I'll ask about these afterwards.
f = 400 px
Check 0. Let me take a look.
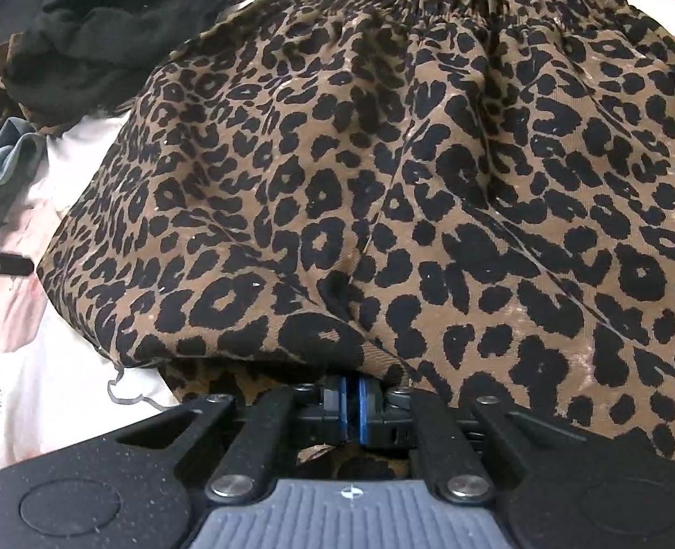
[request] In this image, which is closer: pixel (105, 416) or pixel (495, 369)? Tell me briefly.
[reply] That would be pixel (495, 369).
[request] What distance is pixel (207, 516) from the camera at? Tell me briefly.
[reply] About 1.9 inches.
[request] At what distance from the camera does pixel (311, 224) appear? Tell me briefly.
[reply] 7.5 inches.
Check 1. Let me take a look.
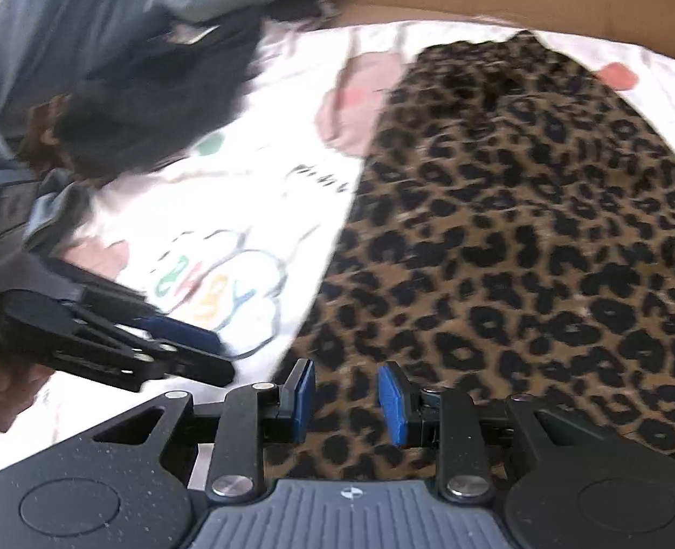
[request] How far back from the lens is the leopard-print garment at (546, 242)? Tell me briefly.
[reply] Roughly 8.8 inches from the viewpoint.
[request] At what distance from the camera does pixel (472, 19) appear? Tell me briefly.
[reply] That's 18.1 inches.
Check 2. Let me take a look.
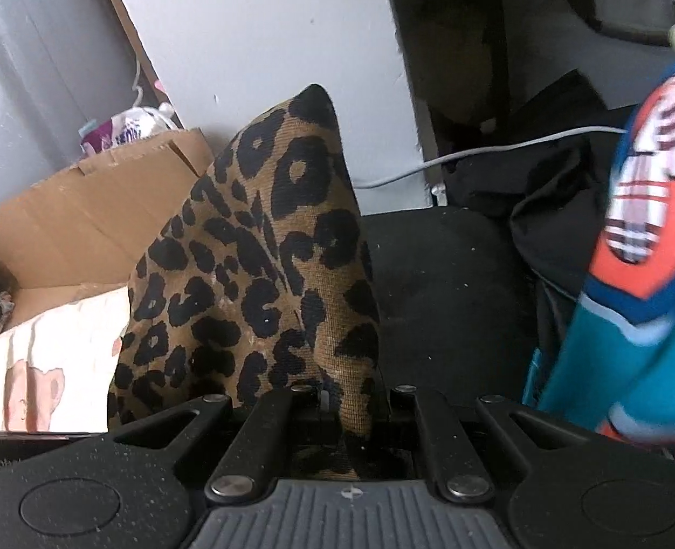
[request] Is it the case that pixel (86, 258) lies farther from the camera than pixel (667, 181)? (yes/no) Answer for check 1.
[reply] Yes
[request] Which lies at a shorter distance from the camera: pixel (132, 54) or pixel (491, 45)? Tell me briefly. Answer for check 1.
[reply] Pixel (491, 45) is nearer.
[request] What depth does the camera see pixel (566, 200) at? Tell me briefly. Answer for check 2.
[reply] Depth: 13.2 inches.
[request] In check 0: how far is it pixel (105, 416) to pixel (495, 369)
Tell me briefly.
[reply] About 8.1 inches apart.
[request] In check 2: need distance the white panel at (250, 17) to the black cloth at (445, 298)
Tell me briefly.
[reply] My estimate is 11.9 inches.
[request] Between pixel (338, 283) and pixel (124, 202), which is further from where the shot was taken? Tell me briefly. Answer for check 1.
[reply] The more distant is pixel (124, 202).
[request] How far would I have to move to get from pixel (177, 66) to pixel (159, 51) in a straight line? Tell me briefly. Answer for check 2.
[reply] 1.0 inches or so.
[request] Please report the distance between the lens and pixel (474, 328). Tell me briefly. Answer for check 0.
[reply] 5.2 inches or so.
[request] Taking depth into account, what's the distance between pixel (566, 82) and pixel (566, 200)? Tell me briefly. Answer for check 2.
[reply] approx 8.0 inches
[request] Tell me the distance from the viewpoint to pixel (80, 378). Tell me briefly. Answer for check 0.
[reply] 8.1 inches, roughly.
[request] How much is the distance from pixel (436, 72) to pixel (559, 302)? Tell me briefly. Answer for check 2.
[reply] Around 15.7 inches, point to point.
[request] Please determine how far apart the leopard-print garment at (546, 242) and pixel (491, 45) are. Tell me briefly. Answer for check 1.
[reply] Around 9.0 inches.
